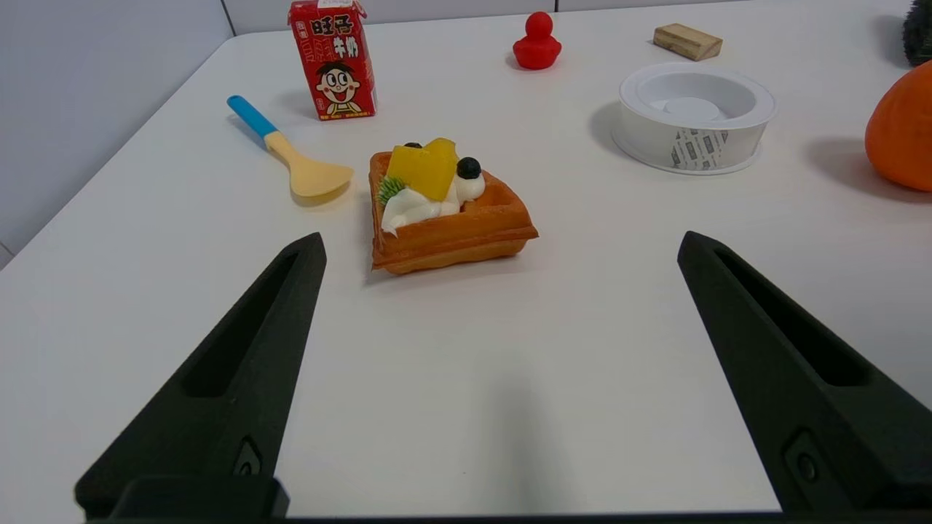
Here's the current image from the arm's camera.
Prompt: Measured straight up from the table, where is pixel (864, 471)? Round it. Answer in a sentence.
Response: Its height is 11 cm.

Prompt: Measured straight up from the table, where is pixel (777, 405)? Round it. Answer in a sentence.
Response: It's 10 cm up.

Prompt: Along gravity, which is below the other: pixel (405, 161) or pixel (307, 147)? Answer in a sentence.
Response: Pixel (307, 147) is lower.

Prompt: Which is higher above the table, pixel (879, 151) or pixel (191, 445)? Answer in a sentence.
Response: It's pixel (191, 445).

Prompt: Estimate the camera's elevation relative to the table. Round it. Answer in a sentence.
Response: The camera is at 17 cm.

